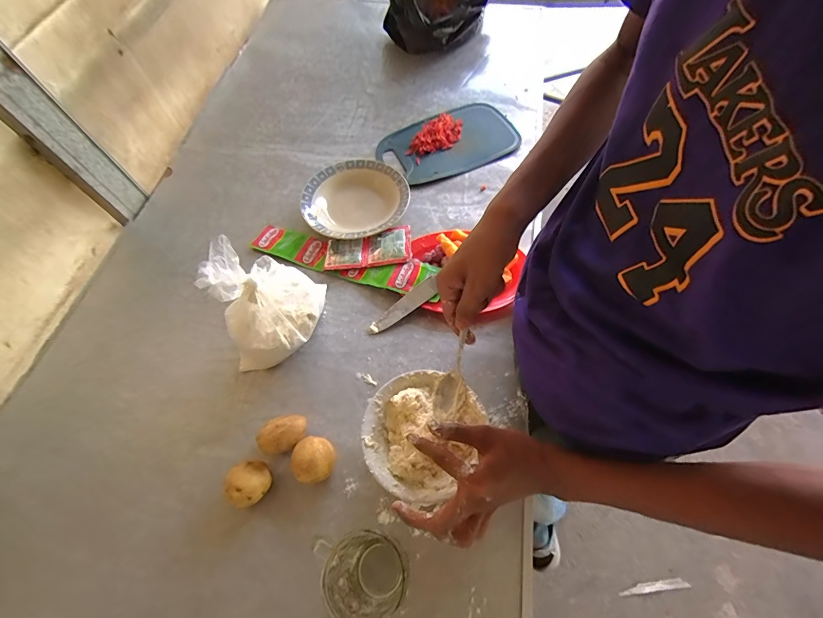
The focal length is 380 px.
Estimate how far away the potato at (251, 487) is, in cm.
48.2
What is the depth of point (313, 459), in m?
0.463
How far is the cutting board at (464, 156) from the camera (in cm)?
81.7
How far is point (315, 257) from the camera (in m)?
0.667
